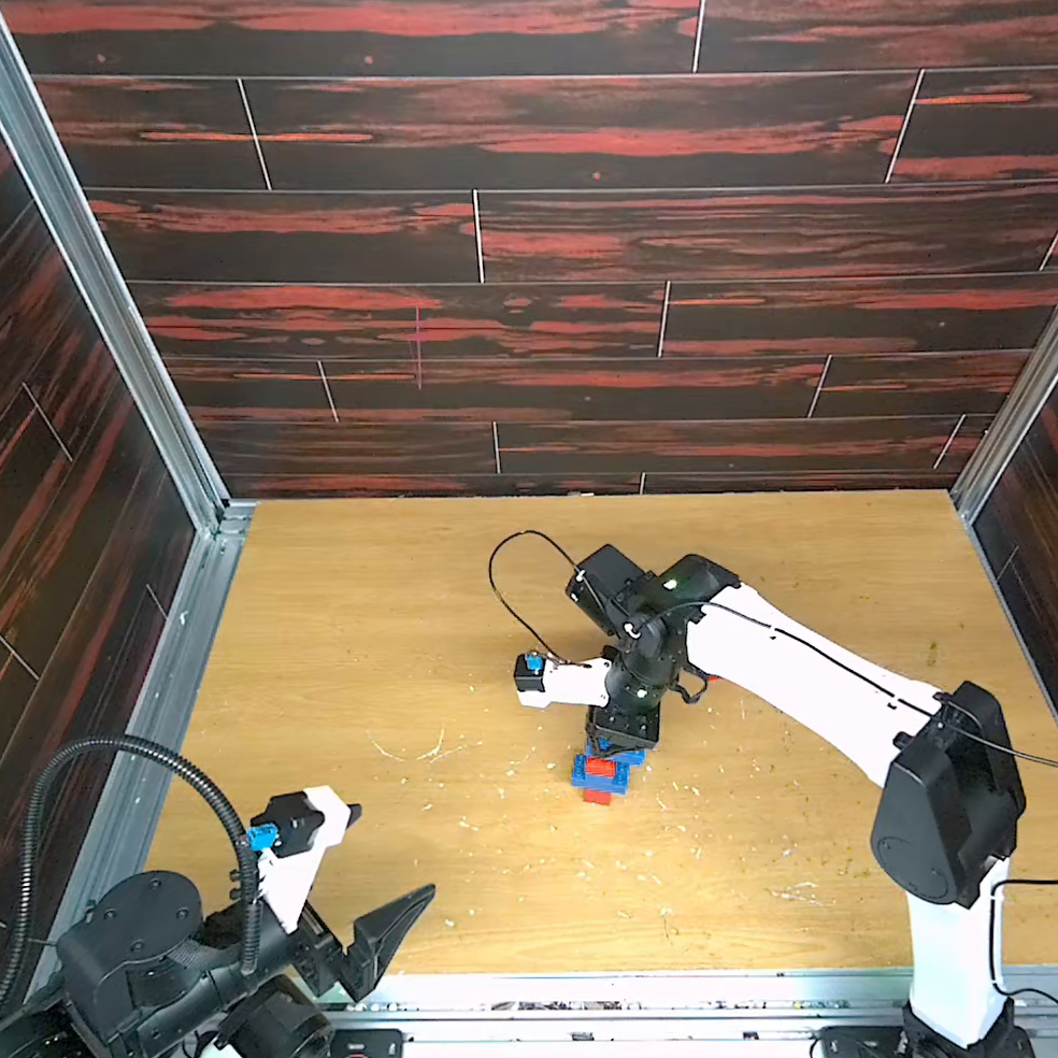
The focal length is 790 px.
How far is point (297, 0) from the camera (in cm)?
73.1
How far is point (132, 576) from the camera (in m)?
1.039
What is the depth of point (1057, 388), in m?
1.047
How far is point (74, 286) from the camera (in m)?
0.934
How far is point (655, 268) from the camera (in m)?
0.936
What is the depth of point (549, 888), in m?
0.874
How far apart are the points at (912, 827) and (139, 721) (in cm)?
94.7
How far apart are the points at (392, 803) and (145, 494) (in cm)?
56.3
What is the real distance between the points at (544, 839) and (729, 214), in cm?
73.9
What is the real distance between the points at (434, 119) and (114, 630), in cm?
71.4
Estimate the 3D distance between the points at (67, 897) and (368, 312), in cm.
77.6
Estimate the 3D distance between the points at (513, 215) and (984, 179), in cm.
51.8
